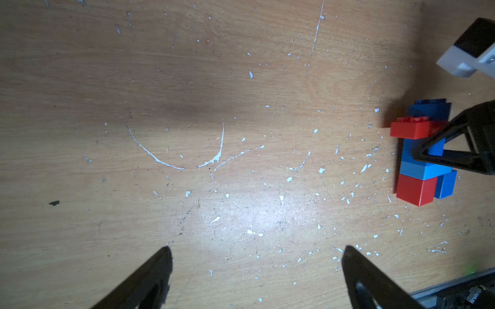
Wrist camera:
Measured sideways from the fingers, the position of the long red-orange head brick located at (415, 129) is 208 millimeters to the right.
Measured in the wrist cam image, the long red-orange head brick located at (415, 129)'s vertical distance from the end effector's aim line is 17 millimeters up.
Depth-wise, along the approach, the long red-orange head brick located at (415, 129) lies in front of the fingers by 145 millimeters.
